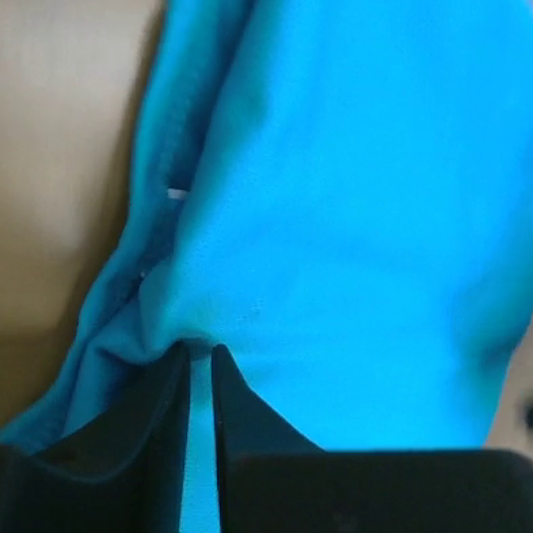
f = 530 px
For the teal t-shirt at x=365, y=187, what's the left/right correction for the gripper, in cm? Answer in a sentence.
The lateral offset of the teal t-shirt at x=365, y=187 from the gripper fingertips is 5.5 cm to the right.
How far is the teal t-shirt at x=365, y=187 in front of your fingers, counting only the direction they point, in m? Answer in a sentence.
Depth-wise, along the approach, the teal t-shirt at x=365, y=187 lies in front of the fingers by 0.059 m.
